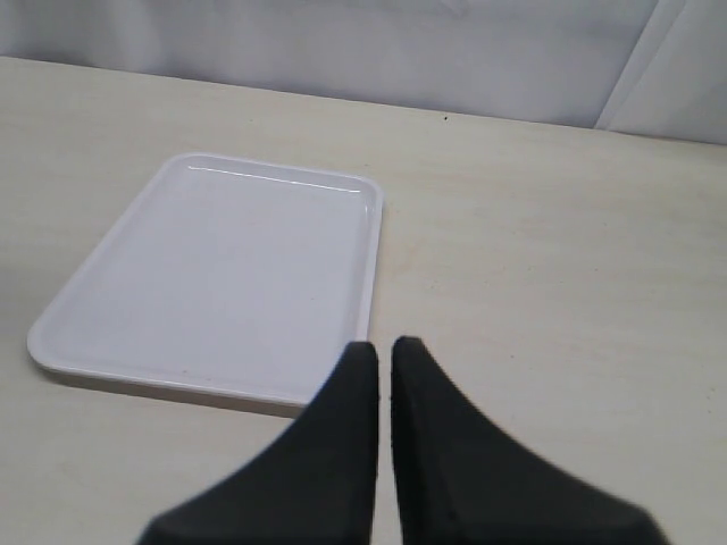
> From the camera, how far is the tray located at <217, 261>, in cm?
41.8 centimetres.
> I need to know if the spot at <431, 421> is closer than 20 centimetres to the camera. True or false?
True.
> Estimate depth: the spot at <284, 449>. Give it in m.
0.073 metres.
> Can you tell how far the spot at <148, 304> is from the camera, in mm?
373 millimetres.
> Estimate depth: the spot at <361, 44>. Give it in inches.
25.8 inches.
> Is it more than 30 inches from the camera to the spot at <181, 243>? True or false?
False.
